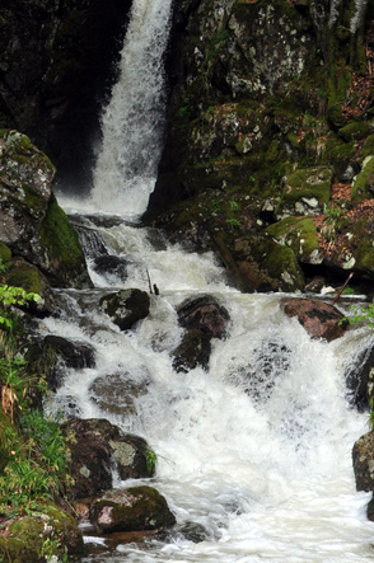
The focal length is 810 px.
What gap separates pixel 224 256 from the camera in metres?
14.3

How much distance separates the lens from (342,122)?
50.6 ft

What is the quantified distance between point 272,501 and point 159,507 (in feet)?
5.29

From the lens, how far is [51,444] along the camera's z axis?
798 cm

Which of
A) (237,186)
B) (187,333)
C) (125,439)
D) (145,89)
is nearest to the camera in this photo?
(125,439)

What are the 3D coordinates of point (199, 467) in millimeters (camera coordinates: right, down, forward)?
(150, 2301, 9762)

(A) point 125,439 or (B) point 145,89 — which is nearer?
(A) point 125,439

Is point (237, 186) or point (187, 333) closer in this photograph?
point (187, 333)

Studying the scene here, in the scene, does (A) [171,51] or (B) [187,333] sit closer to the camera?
(B) [187,333]

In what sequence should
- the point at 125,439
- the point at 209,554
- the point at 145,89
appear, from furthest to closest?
the point at 145,89
the point at 125,439
the point at 209,554

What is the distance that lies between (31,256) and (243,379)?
344 cm

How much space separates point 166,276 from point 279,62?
18.5 feet

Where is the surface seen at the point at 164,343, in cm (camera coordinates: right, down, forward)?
(-31, 89, 1121)

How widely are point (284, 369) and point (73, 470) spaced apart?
11.6 ft

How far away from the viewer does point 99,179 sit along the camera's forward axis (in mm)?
18812

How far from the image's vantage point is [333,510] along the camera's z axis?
28.5ft

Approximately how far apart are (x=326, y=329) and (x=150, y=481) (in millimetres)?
3252

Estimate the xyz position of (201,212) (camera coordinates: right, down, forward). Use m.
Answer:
(0.28, -1.23, 15.40)

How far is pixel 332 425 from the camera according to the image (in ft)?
32.8

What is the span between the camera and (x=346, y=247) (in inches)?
501

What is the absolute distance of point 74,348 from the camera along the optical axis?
10428 mm

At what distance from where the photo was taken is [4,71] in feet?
60.9

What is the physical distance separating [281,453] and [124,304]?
310cm
